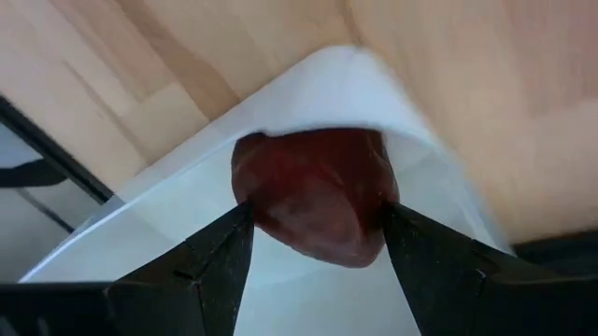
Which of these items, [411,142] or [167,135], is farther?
[167,135]

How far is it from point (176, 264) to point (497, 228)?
175 millimetres

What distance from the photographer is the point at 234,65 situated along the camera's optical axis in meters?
0.139

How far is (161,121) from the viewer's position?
164mm

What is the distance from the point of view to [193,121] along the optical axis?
161mm

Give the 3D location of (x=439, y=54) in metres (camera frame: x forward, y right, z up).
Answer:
(0.122, 0.057, 0.046)

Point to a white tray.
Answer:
(169,234)

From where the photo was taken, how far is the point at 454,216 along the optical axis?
16.7 centimetres

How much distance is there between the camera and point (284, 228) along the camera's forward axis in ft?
0.353

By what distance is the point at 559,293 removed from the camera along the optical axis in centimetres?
4.4

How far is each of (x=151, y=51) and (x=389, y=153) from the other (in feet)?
0.402

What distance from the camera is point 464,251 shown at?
0.068m

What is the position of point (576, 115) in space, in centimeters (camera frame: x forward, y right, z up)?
(12.7, 11.8, 2.2)

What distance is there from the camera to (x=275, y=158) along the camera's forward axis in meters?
0.100

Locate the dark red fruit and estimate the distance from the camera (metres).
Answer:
(318, 190), 0.099 metres

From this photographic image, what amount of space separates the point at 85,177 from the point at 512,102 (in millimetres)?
249

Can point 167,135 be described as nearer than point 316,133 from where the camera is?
No

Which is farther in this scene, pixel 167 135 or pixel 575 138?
pixel 167 135

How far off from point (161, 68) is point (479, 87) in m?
0.144
